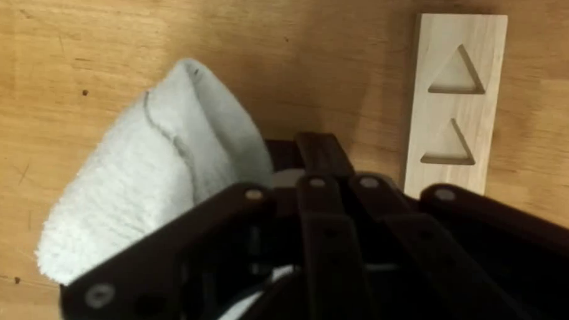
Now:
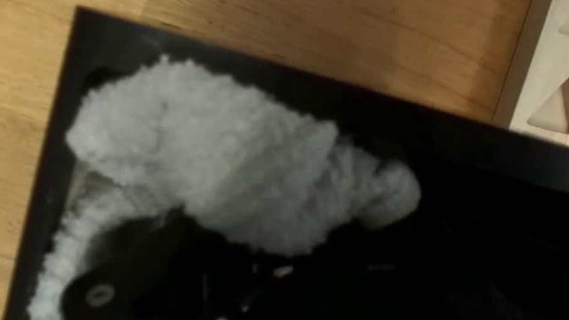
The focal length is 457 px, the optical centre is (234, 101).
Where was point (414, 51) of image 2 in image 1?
[324, 121]
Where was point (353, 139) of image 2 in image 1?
moved
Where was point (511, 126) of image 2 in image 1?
[407, 166]
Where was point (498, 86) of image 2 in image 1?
[399, 134]
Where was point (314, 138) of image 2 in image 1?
moved
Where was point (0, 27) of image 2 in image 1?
[51, 157]
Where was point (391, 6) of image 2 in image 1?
[298, 94]
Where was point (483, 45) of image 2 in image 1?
[378, 107]
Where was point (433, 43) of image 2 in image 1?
[337, 113]
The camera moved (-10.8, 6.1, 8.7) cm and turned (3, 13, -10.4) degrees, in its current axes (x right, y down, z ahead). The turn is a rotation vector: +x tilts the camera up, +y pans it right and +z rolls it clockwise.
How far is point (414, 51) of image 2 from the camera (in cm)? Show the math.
Same point in image 1: (324, 121)
Lens distortion: small
Corrected for the turn = (324, 121) rotated by (-3, -13, 10.4) degrees = (213, 151)
Shift in x = 213 - 414 = -201 px
Pixels from centre = 213 - 234 = -21 px
Depth = (focal length × move right - pixels from centre × move ahead) / shift = (457 × (-10.8) - (-21) × 8.7) / (-201) = (-4935.6 - (-182.7)) / (-201) = -4752.9 / (-201) = 23.6 cm
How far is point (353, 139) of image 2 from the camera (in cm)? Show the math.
Same point in image 1: it moved, so can't triangulate
Estimated depth ≈ 9.9 cm
